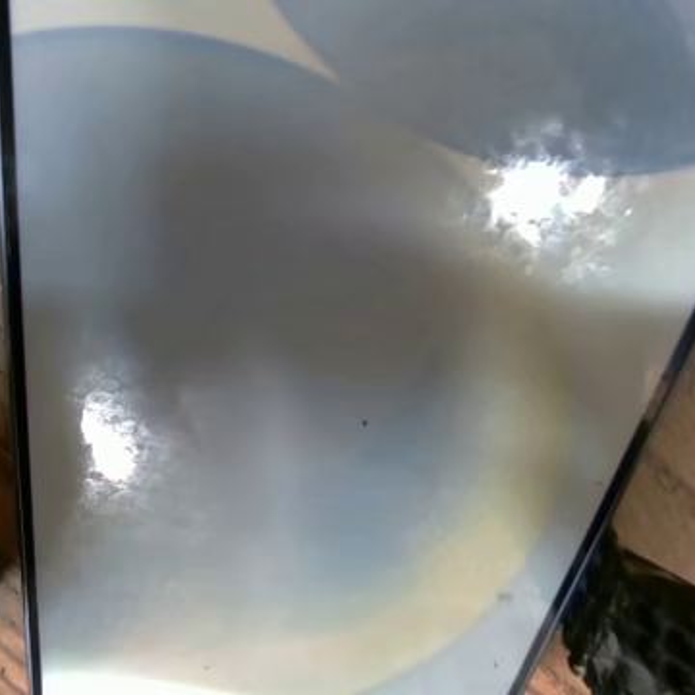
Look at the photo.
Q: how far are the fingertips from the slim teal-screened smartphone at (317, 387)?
Roughly 32 mm.
